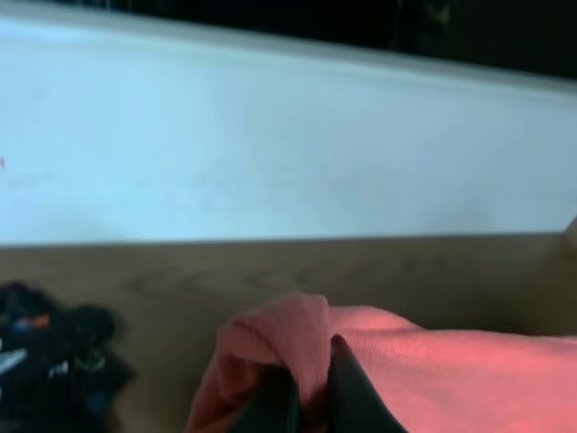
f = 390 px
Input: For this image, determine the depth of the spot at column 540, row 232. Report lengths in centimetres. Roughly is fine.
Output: 101 cm
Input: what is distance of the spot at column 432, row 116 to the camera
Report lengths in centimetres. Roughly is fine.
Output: 69 cm
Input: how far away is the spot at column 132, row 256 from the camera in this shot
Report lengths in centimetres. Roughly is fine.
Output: 71 cm
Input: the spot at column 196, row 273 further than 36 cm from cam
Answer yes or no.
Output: Yes
